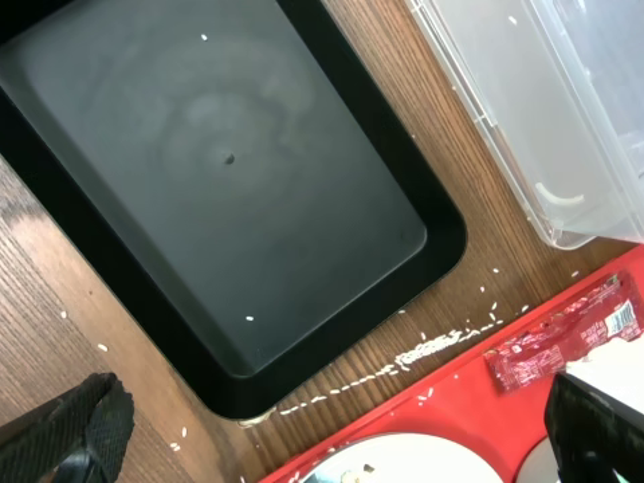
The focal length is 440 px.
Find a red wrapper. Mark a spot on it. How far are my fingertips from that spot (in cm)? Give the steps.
Where the fingertips would meet: pixel (335, 396), depth ≈ 9.5 cm
Red wrapper: pixel (604, 314), depth ≈ 32.0 cm
Forward = object depth - fingertip depth = 32.0 - 9.5 = 22.5 cm
Right of the fingertips ≈ 19.7 cm
Down from the fingertips ≈ 2.0 cm
Straight-line distance = √(forward² + right² + down²) = √(22.5² + 19.7² + 2.0²) = 30.0 cm
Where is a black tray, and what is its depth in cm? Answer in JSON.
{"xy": [191, 122], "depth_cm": 27.5}
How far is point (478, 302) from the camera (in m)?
0.318
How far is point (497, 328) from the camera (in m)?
0.321
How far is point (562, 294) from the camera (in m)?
0.324
